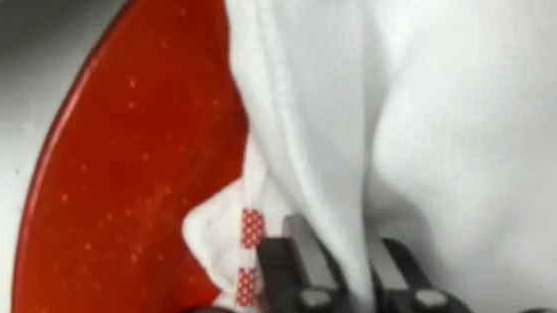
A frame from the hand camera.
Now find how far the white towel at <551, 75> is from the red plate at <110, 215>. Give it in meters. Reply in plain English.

Going straight from the red plate at <110, 215> to the white towel at <551, 75> covers 0.106 meters.

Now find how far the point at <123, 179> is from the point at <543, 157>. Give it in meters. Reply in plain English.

Going straight from the point at <543, 157> to the point at <123, 179> covers 0.097 meters.

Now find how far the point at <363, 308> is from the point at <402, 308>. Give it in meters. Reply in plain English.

Going straight from the point at <402, 308> to the point at <363, 308> covers 0.016 meters.

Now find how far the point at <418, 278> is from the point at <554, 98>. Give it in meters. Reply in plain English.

Going straight from the point at <554, 98> to the point at <418, 278> covers 0.049 meters.

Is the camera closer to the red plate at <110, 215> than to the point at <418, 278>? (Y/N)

N

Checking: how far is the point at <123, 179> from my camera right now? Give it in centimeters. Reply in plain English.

The distance between the lens and the point at <123, 179> is 18.3 centimeters.

